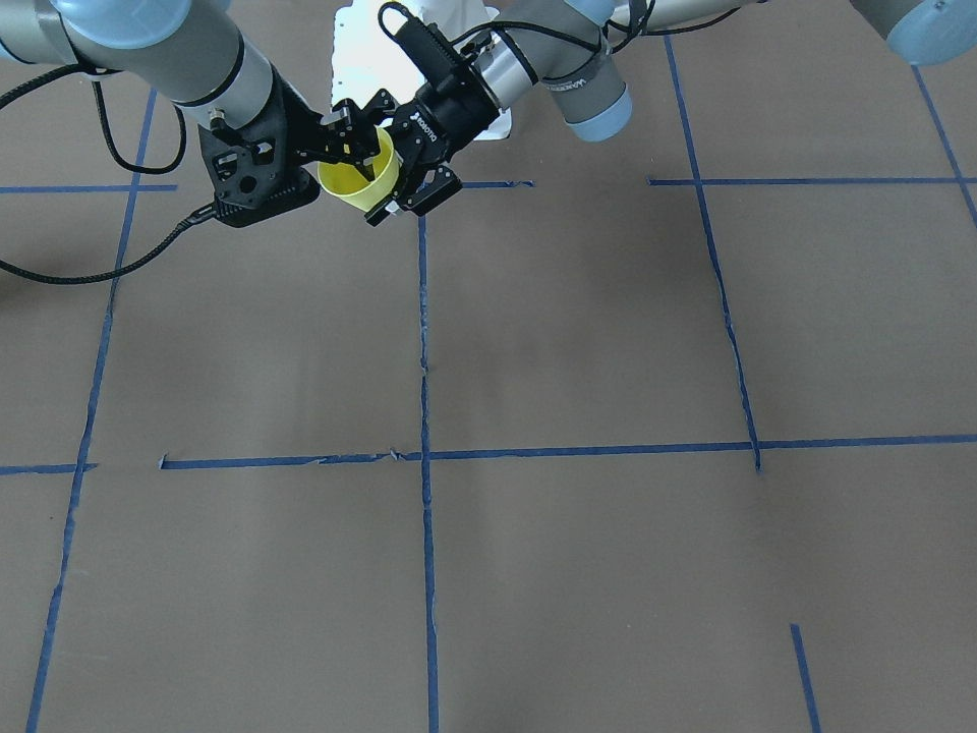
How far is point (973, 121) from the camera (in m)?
1.085
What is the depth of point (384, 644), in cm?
75.0
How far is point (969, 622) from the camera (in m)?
0.781
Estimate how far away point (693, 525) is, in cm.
81.3
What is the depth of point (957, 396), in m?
0.894
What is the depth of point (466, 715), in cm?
72.2
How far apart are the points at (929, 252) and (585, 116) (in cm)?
56.8
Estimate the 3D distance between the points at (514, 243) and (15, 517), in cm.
68.5
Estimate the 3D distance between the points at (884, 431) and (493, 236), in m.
0.560
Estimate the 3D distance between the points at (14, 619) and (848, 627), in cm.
90.0
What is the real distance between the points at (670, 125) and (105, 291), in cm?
83.3
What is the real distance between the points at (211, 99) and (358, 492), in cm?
45.7
